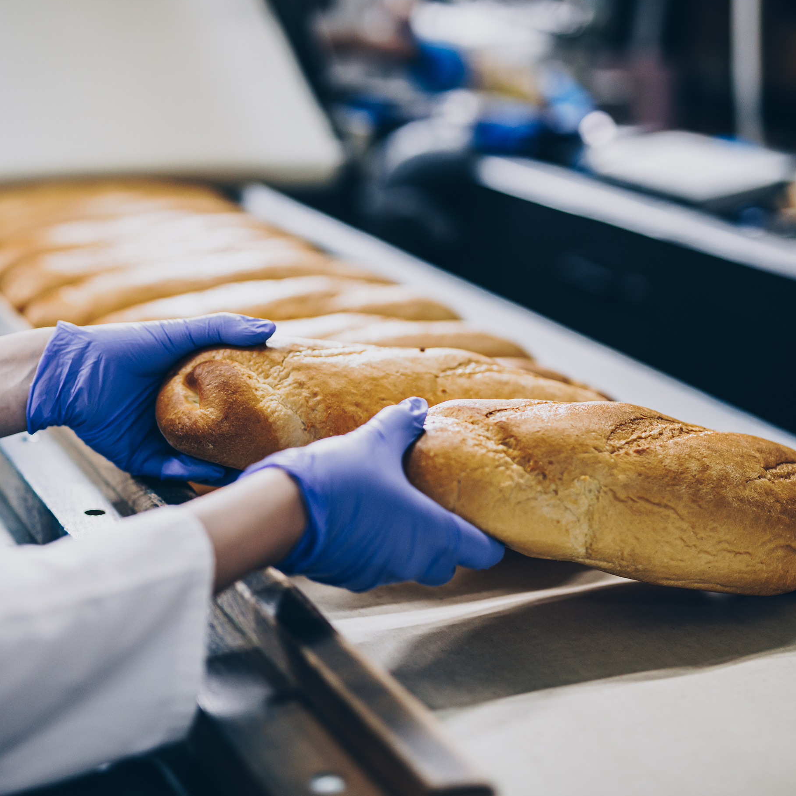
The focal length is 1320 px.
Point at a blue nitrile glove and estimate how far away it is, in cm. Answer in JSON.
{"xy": [374, 511], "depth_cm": 80.1}
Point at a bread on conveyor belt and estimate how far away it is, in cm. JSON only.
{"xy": [641, 493], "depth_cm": 86.0}
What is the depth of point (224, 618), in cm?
83.7
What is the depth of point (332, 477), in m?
0.79
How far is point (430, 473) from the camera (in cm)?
85.5
